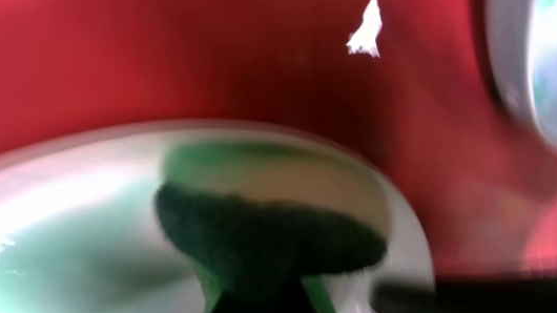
Q1. Estimate how far from the lens the spot at pixel (16, 1) is.
(A) 9.2 cm
(B) 20.0 cm
(C) 6.2 cm
(D) 13.5 cm
A1. C

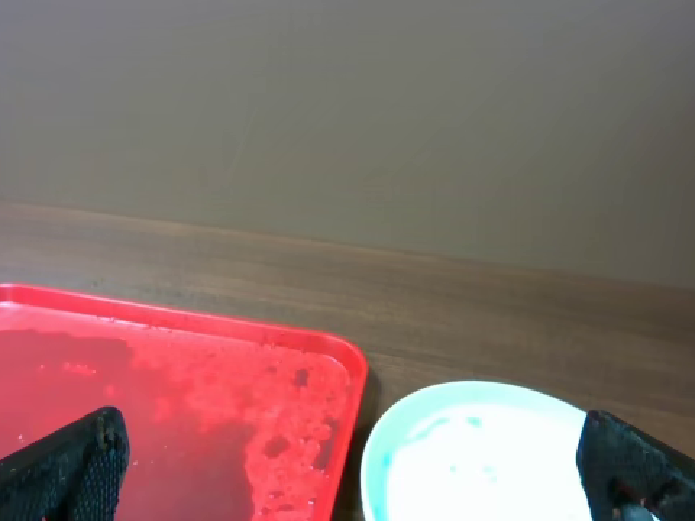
Q2. Estimate how far from the lens the spot at pixel (100, 417) is.
(A) 31.4 cm
(B) 8.7 cm
(C) 16.5 cm
(D) 4.5 cm
A2. B

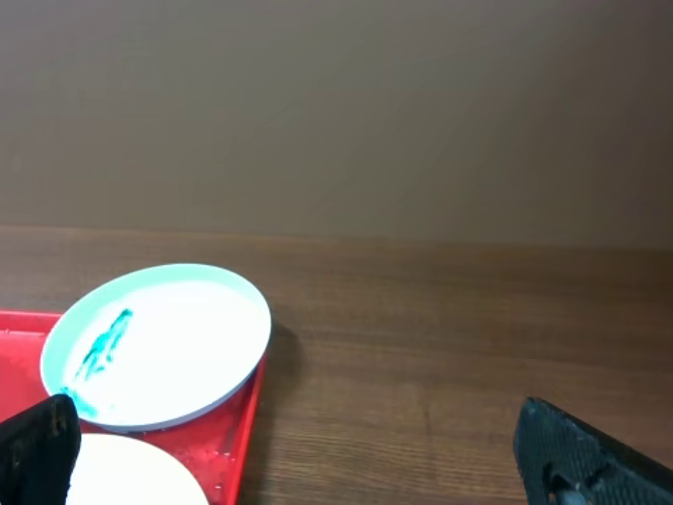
Q3. Estimate how far from the lens the spot at pixel (234, 215) is.
(A) 23.3 cm
(B) 61.2 cm
(C) 37.7 cm
A3. B

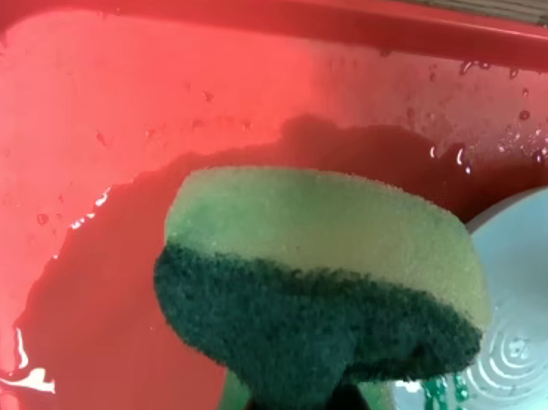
Q4. Estimate how far from the lens the spot at pixel (99, 387) is.
(A) 19.9 cm
(B) 12.8 cm
(C) 30.9 cm
A4. A

